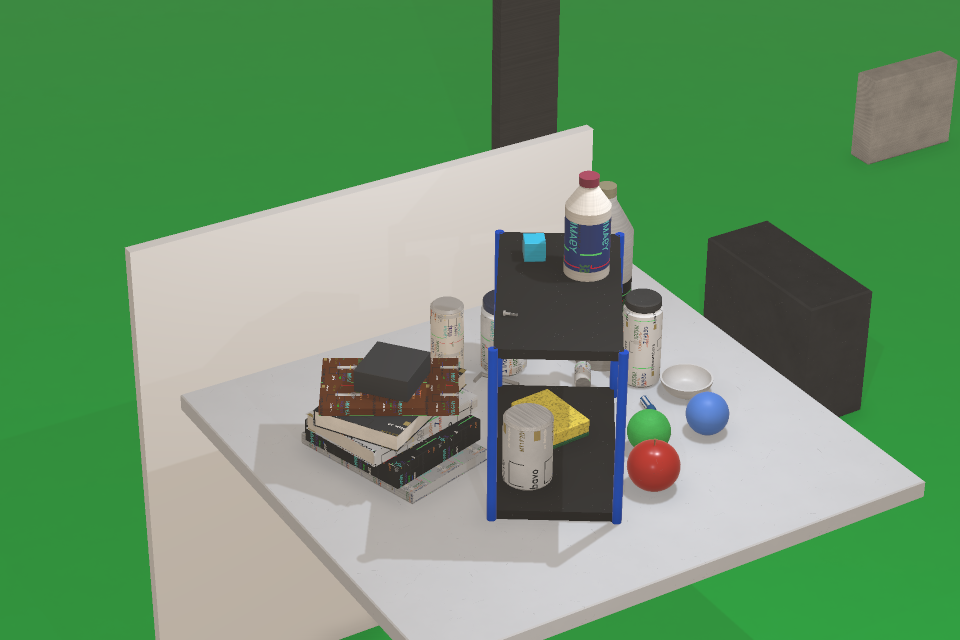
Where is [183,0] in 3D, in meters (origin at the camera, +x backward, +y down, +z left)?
(-6.945, -0.917, 0.851)

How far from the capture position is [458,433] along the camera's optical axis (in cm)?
360.5

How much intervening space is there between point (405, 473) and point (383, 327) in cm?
63.6

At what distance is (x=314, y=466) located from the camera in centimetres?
362.4

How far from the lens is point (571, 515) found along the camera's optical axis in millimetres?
3502

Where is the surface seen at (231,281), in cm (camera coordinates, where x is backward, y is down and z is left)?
(-392.4, -6.2, 40.3)

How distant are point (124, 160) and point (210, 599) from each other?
2107 mm

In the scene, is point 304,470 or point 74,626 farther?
point 74,626

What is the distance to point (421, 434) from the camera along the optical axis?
11.728ft

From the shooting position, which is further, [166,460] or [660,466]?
[166,460]

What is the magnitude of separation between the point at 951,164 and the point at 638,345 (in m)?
2.52

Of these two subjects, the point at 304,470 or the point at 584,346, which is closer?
the point at 584,346

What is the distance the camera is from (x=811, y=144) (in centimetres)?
616.8

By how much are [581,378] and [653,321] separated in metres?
0.15

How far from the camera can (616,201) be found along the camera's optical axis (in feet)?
12.30

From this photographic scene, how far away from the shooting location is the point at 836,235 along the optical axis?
18.867ft

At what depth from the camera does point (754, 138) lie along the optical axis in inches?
243.95
